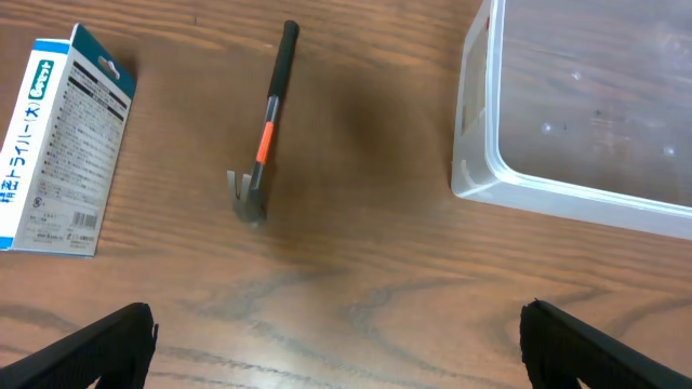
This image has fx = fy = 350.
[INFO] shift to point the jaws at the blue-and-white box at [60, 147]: Left 0.18 m, up 0.00 m.
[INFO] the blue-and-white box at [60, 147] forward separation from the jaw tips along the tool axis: 0.14 m.
